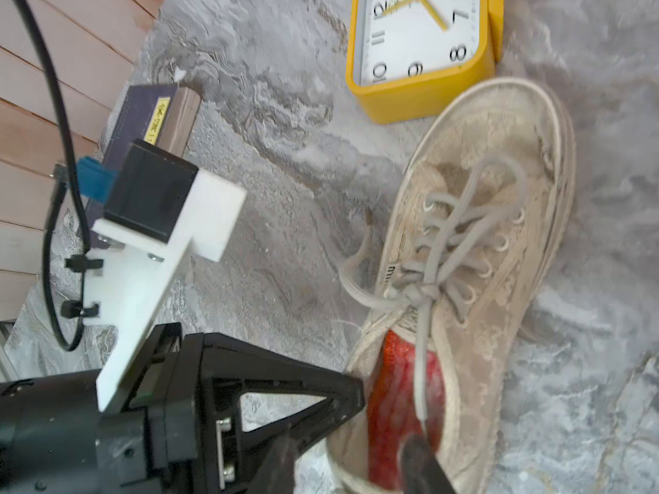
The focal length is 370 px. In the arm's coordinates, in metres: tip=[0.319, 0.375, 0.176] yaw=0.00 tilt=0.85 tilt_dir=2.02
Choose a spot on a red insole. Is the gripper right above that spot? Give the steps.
Red insole: at (388, 398)
Going straight down, the gripper lands at: (436, 417)
Gap right in the image ≈ -0.023 m
Gap up in the image ≈ 0.007 m
Image right, in the arm's axes = (cos(yaw), sin(yaw)) = (cos(0.00), sin(0.00)) = (1.000, 0.000)
Image up, in the arm's axes = (-sin(yaw), cos(yaw)) = (0.000, 1.000)
Move = gap right · image right + gap up · image up = -0.023 · (1.000, 0.000) + 0.007 · (0.000, 1.000) = (-0.023, 0.007) m
Goal = tip + move = (0.319, 0.375) + (-0.023, 0.007) = (0.296, 0.382) m
Length of the move = √((-0.023)² + 0.007²) = 0.024 m
Lined up (within 0.02 m)? 0.024 ≥ 0.02, so no
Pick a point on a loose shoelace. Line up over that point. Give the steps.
Loose shoelace: at (422, 358)
Going straight down, the gripper lands at: (436, 417)
Gap right in the image ≈ -0.002 m
Gap up in the image ≈ 0.025 m
Image right, in the arm's axes = (cos(yaw), sin(yaw)) = (cos(0.00), sin(0.00)) = (1.000, 0.000)
Image up, in the arm's axes = (-sin(yaw), cos(yaw)) = (0.000, 1.000)
Move = gap right · image right + gap up · image up = -0.002 · (1.000, 0.000) + 0.025 · (0.000, 1.000) = (-0.002, 0.025) m
Goal = tip + move = (0.319, 0.375) + (-0.002, 0.025) = (0.317, 0.400) m
Length of the move = √((-0.002)² + 0.025²) = 0.025 m
Lined up already (within 0.02 m)? 0.025 ≥ 0.02, so no
